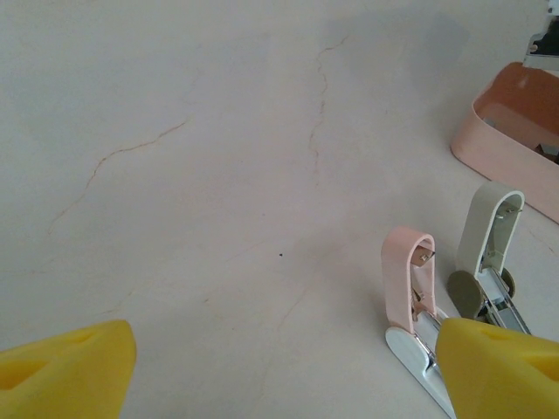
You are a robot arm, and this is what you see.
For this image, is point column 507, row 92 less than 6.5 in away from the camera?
no

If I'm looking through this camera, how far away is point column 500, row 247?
roughly 7.8 in

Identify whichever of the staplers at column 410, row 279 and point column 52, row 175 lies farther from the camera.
point column 52, row 175

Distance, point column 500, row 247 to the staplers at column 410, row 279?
roughly 3.1 in

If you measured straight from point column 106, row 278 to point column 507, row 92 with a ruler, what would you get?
roughly 15.3 in

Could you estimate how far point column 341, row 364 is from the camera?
roughly 7.3 in

